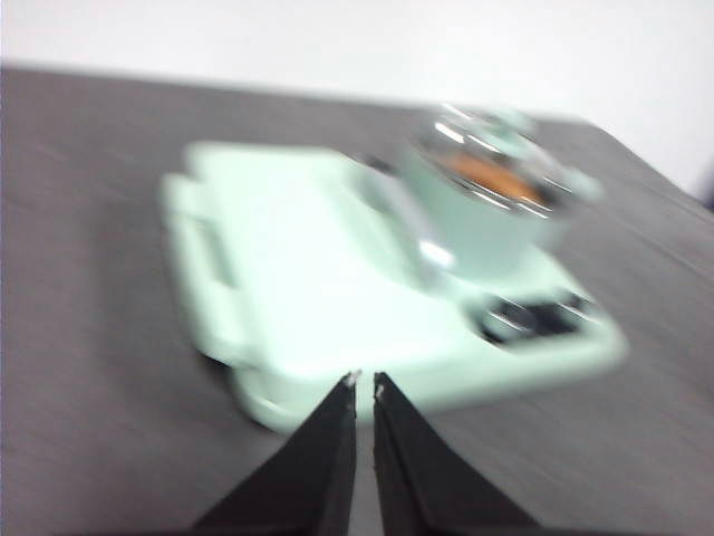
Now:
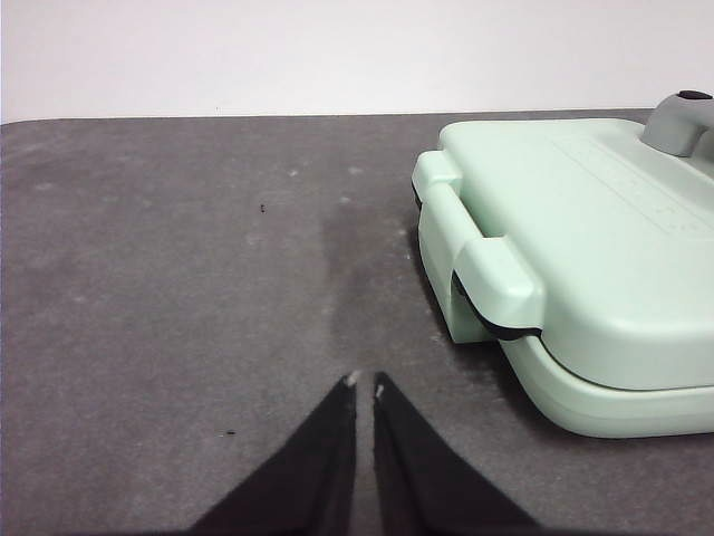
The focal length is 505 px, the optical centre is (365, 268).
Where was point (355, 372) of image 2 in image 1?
[109, 384]
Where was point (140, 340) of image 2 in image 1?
out of view
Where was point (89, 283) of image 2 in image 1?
out of view
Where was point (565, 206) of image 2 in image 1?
[280, 262]
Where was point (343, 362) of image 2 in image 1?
[99, 375]
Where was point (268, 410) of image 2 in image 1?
[27, 425]
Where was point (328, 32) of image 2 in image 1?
out of view
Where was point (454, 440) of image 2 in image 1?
[185, 436]
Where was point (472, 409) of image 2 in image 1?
[203, 409]
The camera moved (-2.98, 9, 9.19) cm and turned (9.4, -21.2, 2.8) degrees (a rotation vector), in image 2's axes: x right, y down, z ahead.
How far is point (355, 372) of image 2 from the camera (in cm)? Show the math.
Same point in image 1: (109, 384)
Lens distortion: small
Without the rotation = (109, 384) rotated by (-9.4, 21.2, -2.8) degrees = (315, 466)
Parallax in y = 466 - 372 = 94 px
Pixels from centre = 466 - 268 = 198 px
Depth = (focal length × move down - pixels from centre × move ahead) / parallax = (505 × 9 - 198 × 9.19) / 94 = (4545 - 1819.62) / 94 = 2725.38 / 94 = 29.0 cm
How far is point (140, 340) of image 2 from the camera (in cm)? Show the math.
Same point in image 1: out of view, so can't triangulate
Depth by eye ≈ 30.8 cm
